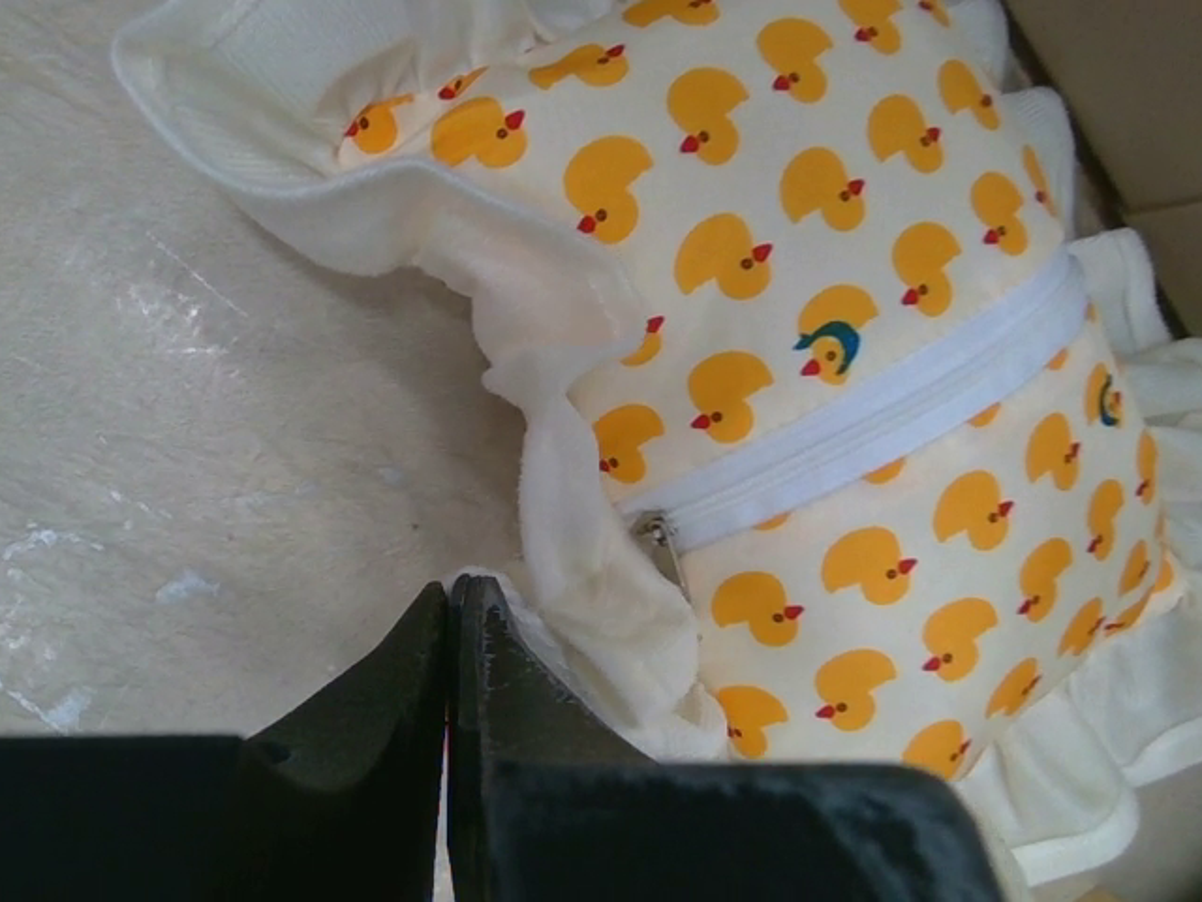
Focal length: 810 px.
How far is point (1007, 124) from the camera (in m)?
0.16
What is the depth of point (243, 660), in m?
0.18
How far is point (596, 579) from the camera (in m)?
0.14
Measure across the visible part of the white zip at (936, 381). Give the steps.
Real size ≈ 9.3 cm
Edges: (670, 537), (1084, 295)
Size in pixels = sqrt((1084 - 670)^2 + (537 - 295)^2) = 480 px
